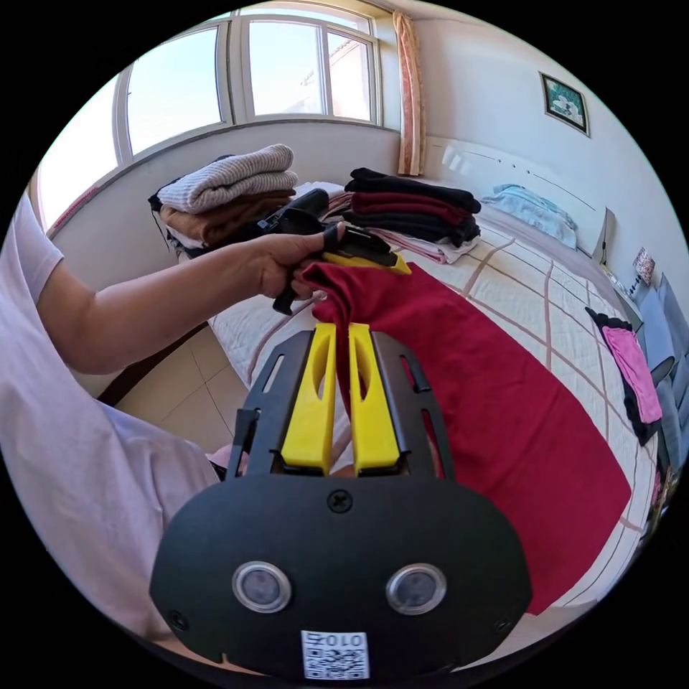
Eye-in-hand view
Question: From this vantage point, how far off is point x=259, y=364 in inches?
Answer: 11.4

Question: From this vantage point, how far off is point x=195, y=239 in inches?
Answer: 12.9

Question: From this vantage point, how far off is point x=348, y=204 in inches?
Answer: 21.2

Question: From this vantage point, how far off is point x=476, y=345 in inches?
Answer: 9.3

